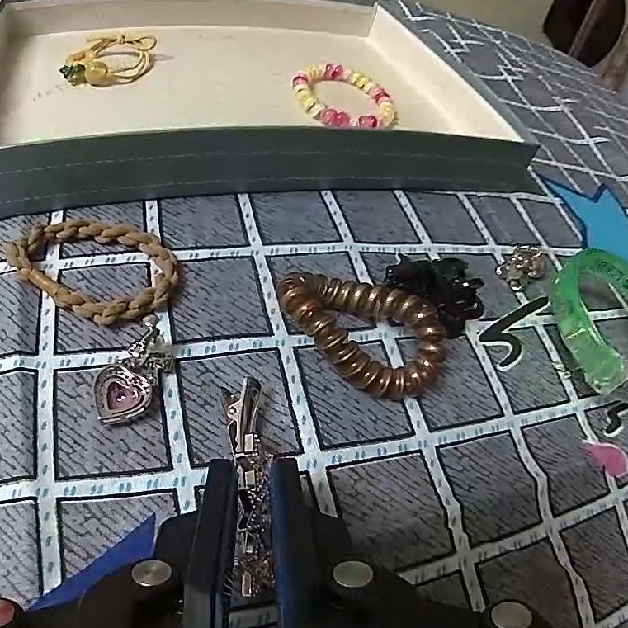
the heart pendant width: 18 mm
